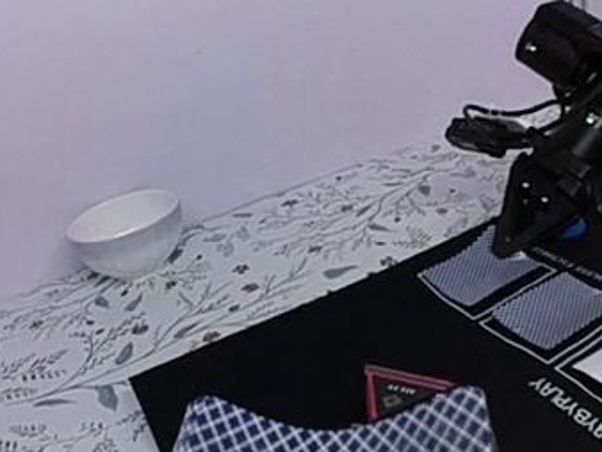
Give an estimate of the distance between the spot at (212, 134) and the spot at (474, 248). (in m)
0.324
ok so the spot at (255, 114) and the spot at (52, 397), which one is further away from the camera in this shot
spot at (255, 114)
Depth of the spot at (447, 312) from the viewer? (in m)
0.443
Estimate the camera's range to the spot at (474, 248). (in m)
0.506
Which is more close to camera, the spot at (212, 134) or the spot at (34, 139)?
spot at (34, 139)
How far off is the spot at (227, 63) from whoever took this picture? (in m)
0.656
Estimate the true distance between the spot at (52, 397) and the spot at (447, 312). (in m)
0.320
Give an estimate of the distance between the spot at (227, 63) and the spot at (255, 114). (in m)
0.070
